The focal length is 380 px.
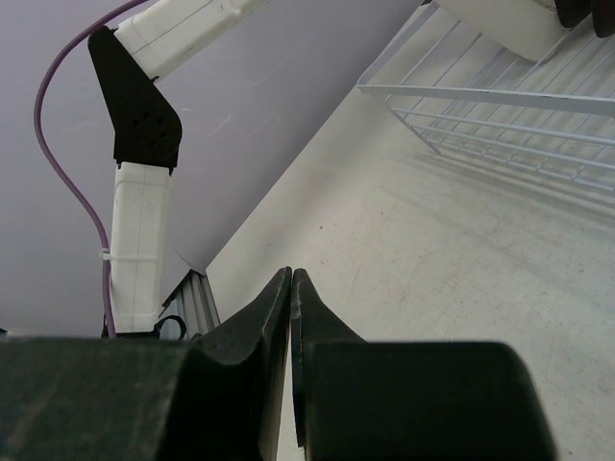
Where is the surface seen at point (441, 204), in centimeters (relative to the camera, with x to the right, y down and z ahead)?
(13.3, -3.2, 37.5)

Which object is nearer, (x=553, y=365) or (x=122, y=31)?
(x=553, y=365)

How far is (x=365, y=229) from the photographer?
1.457ft

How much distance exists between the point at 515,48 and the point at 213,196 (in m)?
0.555

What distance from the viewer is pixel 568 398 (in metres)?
0.212

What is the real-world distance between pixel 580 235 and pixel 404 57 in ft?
1.572

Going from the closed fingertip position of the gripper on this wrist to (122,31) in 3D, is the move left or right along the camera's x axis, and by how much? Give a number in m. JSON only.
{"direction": "left", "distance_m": 0.168}

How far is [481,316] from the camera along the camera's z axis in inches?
10.93

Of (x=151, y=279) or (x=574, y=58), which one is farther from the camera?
(x=151, y=279)

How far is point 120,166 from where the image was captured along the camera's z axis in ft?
1.248

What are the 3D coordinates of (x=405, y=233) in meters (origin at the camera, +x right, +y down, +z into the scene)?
(0.100, -0.002, 0.390)

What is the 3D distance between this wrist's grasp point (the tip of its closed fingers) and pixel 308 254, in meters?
0.354

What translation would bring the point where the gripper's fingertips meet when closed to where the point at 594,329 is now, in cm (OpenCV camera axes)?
(17.7, 3.9, 7.2)

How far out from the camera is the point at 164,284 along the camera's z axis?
2.534 ft

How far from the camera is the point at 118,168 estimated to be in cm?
38.2

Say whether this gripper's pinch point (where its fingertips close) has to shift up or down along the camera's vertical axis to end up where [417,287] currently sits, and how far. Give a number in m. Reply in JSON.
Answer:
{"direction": "down", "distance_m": 0.030}

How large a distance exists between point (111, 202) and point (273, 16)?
0.444m

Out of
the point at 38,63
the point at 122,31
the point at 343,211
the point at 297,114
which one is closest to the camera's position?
the point at 122,31

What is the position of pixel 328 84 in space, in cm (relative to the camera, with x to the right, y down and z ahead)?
(4.1, -30.5, 75.1)

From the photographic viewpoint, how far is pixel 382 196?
1.492 ft

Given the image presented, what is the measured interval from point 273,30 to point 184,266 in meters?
0.486

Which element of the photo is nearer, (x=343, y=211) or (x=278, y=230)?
(x=343, y=211)

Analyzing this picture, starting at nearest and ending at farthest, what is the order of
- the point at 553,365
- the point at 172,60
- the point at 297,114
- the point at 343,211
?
the point at 553,365
the point at 172,60
the point at 343,211
the point at 297,114

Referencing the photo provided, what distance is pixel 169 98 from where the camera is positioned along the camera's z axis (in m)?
0.658

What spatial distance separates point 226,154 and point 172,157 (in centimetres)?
34.4

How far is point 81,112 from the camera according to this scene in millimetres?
614

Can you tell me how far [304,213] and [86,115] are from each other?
400 millimetres
